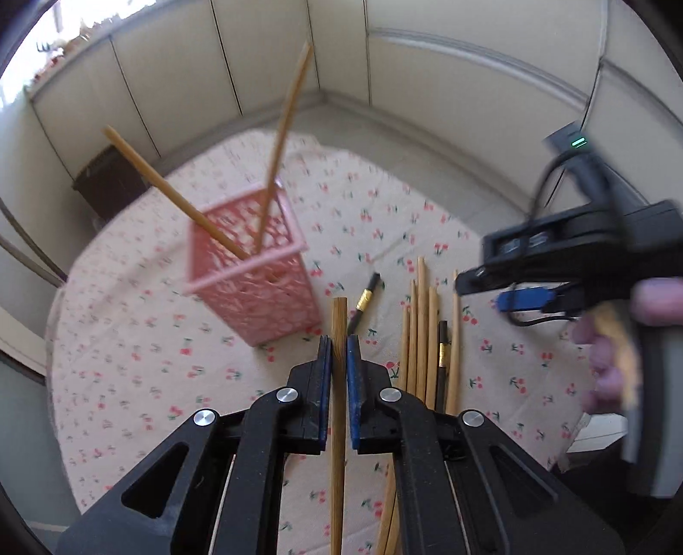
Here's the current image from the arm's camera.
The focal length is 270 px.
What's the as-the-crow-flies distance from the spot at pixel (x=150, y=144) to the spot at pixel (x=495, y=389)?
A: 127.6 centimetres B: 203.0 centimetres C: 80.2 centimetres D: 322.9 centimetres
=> A
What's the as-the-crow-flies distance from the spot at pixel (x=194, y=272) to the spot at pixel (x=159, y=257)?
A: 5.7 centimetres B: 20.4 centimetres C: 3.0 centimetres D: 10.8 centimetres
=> B
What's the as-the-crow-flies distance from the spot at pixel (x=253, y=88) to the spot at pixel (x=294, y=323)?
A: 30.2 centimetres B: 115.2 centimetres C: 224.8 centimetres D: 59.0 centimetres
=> B
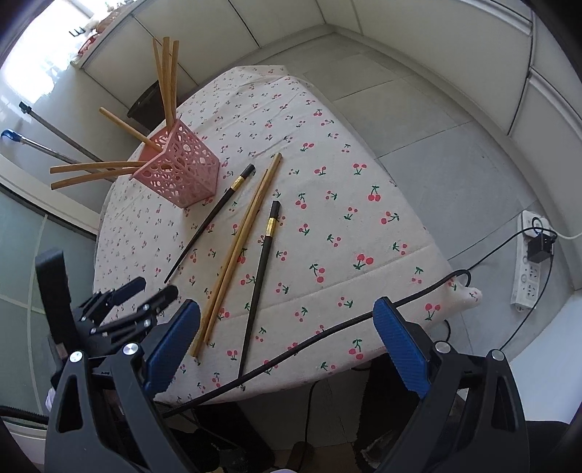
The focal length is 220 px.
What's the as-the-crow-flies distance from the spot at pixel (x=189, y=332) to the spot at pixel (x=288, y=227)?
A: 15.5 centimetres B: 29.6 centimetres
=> A
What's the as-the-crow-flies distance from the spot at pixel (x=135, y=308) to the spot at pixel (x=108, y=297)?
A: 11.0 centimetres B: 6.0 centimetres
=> A
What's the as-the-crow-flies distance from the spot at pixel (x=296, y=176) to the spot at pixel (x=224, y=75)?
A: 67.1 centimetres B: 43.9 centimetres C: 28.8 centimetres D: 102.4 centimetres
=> B
